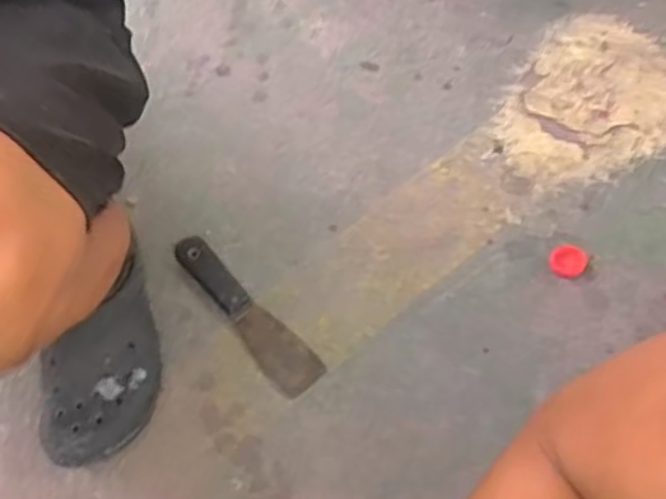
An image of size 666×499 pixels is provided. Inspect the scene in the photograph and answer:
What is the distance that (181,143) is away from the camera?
2.715 ft

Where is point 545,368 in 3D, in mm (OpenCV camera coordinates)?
(205, 115, 738)

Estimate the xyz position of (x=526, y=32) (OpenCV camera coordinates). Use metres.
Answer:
(0.237, -0.266, 0.936)

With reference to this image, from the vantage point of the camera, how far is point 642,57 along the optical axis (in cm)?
92.7

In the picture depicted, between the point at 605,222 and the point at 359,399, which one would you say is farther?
the point at 605,222

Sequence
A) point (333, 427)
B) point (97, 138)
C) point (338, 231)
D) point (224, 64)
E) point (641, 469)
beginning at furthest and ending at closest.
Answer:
point (224, 64), point (338, 231), point (333, 427), point (97, 138), point (641, 469)

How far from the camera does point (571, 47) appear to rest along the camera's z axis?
0.93m

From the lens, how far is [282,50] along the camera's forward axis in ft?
2.94

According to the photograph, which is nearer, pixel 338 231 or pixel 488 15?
pixel 338 231

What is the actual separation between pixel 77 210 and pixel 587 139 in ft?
2.14

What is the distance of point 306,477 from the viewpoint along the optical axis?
0.69m

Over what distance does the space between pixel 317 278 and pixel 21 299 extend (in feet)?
1.51

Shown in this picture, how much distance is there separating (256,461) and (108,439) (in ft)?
0.44

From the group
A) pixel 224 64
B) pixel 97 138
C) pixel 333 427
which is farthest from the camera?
pixel 224 64

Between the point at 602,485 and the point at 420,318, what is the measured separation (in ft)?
1.31

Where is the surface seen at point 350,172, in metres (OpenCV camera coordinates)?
(0.019, -0.085, 0.830)

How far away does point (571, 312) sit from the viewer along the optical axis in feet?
2.51

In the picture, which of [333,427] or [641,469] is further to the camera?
[333,427]

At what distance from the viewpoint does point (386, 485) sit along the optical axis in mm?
681

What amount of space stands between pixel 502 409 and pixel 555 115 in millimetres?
369

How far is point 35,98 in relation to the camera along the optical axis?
0.38 metres

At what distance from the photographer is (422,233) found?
2.640ft

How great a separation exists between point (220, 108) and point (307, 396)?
1.132 feet
